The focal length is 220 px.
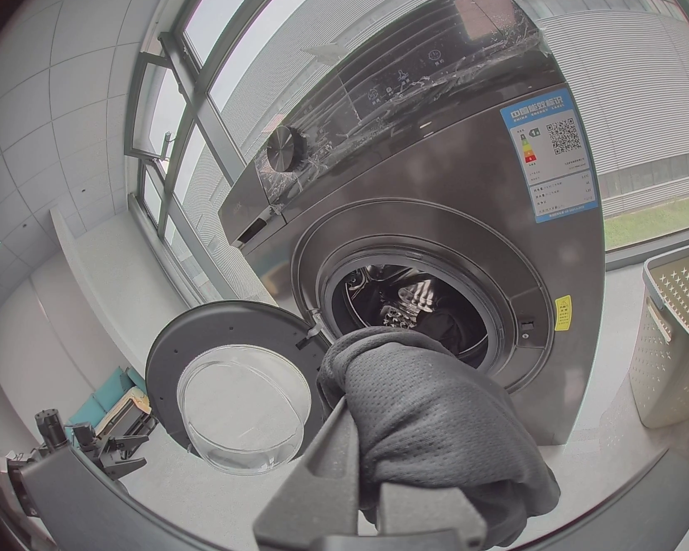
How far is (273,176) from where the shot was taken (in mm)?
290

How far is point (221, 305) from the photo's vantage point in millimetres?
392

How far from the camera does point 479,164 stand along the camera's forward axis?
0.160m

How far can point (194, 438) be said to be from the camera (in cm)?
33.9

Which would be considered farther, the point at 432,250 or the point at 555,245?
the point at 432,250

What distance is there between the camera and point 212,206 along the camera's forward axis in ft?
5.798

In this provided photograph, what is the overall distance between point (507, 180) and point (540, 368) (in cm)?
27.5

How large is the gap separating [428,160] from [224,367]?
464 millimetres

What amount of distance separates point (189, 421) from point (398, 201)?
0.572 meters

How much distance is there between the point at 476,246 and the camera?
0.684ft

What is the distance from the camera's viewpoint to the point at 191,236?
2271mm

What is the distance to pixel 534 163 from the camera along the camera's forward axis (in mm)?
132

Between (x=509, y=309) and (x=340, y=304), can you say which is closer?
(x=509, y=309)

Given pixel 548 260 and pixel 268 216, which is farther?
pixel 268 216

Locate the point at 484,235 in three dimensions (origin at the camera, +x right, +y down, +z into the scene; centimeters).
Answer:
(14.4, -4.2, 19.5)

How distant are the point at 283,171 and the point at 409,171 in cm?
15.7

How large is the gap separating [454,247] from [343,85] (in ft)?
0.696

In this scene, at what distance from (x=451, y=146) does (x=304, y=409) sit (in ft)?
1.769

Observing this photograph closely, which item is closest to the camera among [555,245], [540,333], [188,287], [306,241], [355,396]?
[355,396]

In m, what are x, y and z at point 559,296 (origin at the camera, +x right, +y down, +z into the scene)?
(0.237, 0.023, 0.171)

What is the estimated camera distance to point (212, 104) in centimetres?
118.4

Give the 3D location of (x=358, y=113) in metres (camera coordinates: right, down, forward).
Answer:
(0.011, -0.161, 0.184)

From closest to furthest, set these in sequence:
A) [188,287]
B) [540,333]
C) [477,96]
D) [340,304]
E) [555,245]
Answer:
[477,96] → [555,245] → [540,333] → [340,304] → [188,287]
